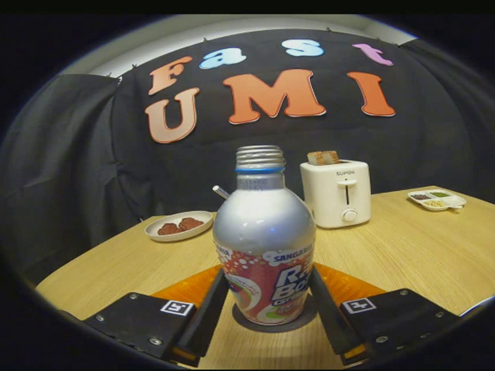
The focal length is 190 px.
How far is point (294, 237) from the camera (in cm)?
10.0
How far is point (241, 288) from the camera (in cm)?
11.5
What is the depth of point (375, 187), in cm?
71.0
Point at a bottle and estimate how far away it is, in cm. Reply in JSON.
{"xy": [264, 238], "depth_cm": 9.6}
